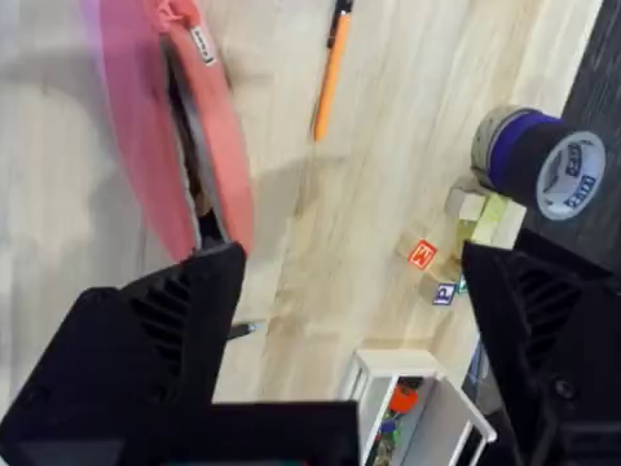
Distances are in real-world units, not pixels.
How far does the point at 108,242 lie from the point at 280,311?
182 mm

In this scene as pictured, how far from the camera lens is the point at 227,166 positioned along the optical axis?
13.94 inches

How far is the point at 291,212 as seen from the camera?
0.47m

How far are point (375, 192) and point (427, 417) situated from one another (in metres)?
0.30

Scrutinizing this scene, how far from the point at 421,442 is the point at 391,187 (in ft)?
1.07

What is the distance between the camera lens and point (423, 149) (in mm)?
497

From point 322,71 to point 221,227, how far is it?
0.564 ft

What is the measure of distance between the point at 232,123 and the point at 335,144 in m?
0.13

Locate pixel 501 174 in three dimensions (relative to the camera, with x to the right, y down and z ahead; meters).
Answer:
(0.203, -0.063, 0.488)

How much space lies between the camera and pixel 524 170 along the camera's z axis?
17.90 inches

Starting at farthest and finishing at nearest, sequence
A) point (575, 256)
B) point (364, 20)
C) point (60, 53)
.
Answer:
point (575, 256) > point (364, 20) > point (60, 53)

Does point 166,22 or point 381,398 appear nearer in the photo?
point 166,22

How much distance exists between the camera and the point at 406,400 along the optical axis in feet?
1.87

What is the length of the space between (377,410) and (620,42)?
163.4cm

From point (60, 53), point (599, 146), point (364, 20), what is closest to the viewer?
point (60, 53)

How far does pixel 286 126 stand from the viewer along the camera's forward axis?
43.6 cm

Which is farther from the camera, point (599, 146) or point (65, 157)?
point (599, 146)

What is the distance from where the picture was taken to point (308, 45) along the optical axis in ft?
1.36

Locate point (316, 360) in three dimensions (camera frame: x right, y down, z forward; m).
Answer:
(0.008, 0.148, 0.554)

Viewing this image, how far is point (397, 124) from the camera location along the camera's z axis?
1.558 ft

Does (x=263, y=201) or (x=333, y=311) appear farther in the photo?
(x=333, y=311)

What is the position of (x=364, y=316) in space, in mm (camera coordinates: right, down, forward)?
(64, 98, 555)

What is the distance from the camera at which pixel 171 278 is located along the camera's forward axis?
6.10 inches
